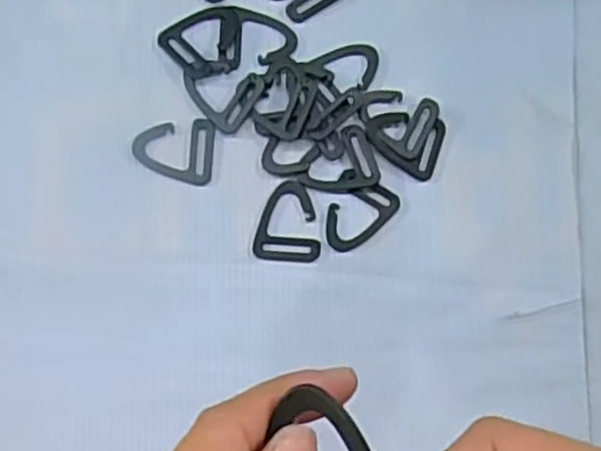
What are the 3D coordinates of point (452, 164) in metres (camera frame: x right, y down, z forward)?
(0.085, -0.034, 0.415)

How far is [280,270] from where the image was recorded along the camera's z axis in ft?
1.318

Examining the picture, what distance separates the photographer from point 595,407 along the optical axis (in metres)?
0.403

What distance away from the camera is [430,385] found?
39.8 cm

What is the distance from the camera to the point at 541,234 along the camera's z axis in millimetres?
414

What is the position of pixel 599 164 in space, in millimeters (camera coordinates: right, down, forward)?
(168, -34, 421)

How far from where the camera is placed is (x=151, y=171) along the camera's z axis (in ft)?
1.332

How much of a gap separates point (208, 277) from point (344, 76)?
0.136 meters

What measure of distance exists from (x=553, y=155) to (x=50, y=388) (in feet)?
0.997

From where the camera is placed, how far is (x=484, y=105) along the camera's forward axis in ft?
1.378

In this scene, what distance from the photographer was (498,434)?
195 mm

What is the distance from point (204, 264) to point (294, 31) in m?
0.141

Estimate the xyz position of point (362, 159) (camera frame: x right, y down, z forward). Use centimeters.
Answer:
(3.4, -3.6, 41.2)

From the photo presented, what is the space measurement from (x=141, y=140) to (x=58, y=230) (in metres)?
0.067

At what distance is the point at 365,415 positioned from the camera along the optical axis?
389mm

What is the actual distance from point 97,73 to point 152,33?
0.039m

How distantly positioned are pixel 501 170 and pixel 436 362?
4.44 inches

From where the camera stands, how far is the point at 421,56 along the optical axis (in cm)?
42.4
